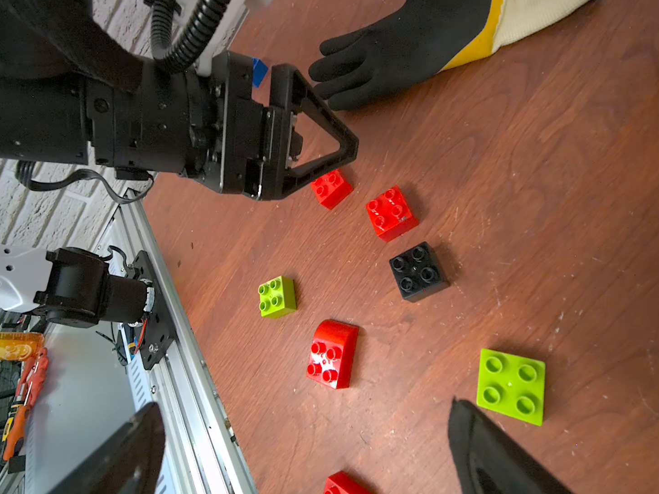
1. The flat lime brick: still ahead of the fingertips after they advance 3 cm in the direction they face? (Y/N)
Y.
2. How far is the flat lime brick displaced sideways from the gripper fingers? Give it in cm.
Right 11.4 cm.
